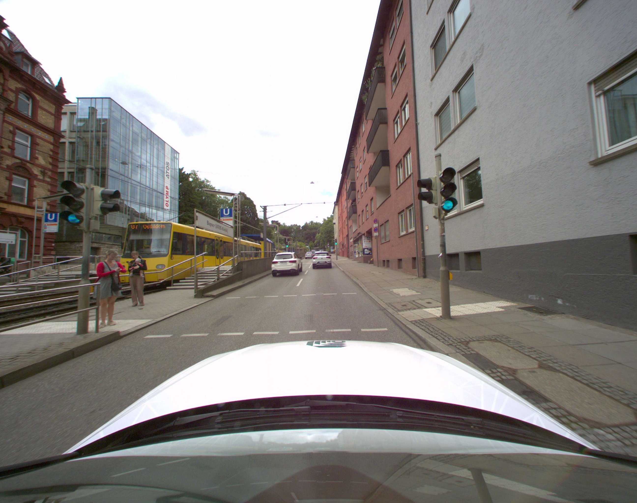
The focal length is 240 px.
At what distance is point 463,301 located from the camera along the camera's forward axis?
19.9 feet

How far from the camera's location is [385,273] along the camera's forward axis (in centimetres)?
1341

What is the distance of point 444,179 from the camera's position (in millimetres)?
4632

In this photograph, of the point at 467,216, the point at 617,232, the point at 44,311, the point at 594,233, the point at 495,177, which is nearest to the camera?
the point at 617,232

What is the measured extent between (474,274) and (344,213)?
35.8 m

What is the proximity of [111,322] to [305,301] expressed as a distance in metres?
4.75

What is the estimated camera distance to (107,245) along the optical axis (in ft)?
88.6

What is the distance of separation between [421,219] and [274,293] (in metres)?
6.90

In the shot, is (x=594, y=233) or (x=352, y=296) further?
(x=352, y=296)

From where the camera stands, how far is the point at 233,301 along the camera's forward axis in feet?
26.9

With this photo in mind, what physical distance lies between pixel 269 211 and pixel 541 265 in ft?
63.5

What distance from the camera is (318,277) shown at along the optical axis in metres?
14.5

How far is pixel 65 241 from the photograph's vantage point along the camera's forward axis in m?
24.3

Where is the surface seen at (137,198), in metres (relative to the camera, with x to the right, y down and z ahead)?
(-24.71, -6.78, 31.65)

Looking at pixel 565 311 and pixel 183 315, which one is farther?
pixel 183 315

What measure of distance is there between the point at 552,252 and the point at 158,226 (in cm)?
1516

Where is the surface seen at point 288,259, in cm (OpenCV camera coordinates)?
(-227, 64, 1550)

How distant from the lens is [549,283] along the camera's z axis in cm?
472

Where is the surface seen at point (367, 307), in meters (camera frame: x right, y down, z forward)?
(1.23, 1.56, 6.61)

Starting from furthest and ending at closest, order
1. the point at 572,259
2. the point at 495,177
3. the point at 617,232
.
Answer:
the point at 495,177 → the point at 572,259 → the point at 617,232

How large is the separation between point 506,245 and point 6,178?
32.0 metres

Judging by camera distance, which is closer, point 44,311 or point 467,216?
point 467,216

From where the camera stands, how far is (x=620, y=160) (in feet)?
11.8
